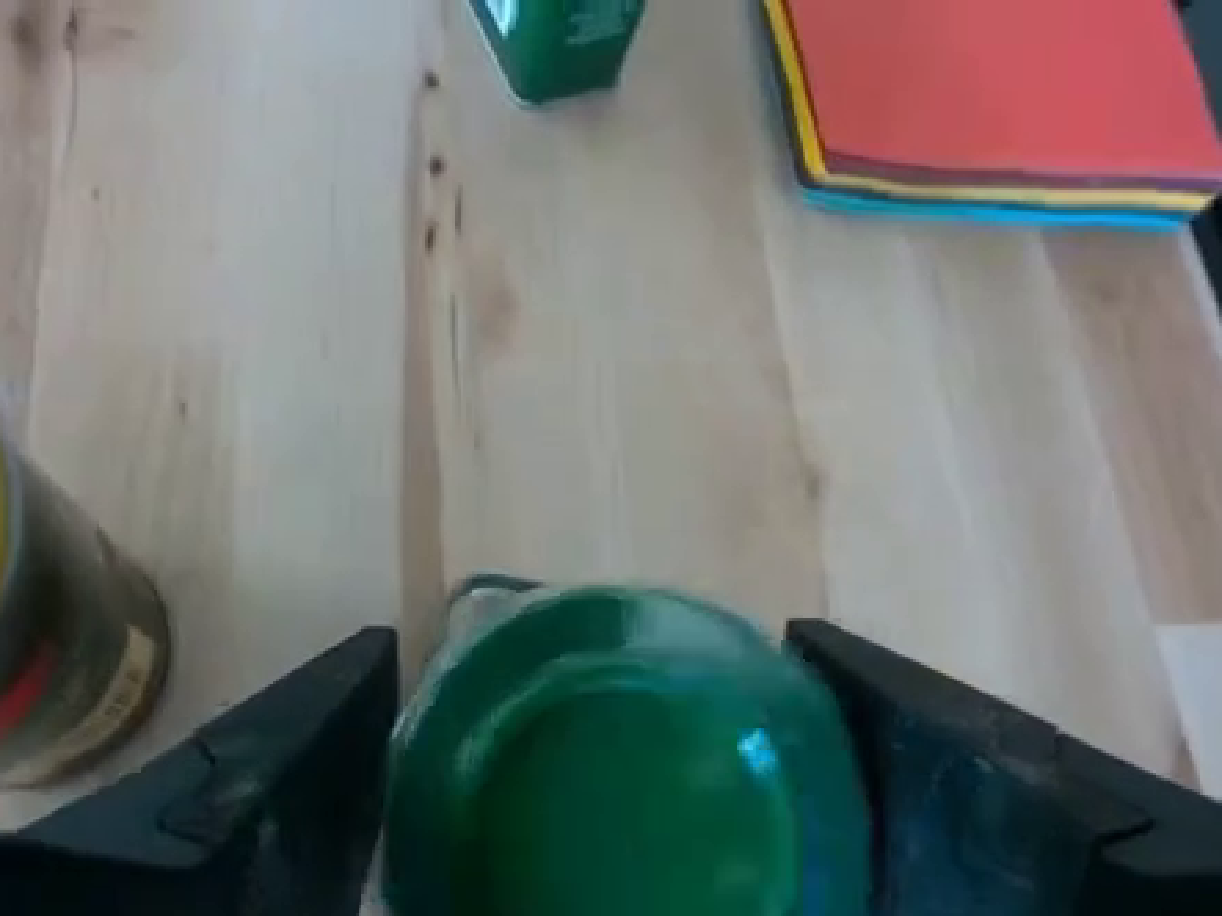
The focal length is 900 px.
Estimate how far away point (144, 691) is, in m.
0.165
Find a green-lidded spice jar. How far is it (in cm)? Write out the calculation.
Location: (624, 826)
Edge pixels: (392, 781), (861, 792)
Size in pixels = sqrt((861 - 392)^2 + (792 - 781)^2) = 469 px
Physical size ≈ 4.1 cm
Distance = focal length * physical size / size in pixels = 900 * 4.1 / 469 = 7.9 cm
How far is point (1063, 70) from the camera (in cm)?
26.3
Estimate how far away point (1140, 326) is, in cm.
25.5
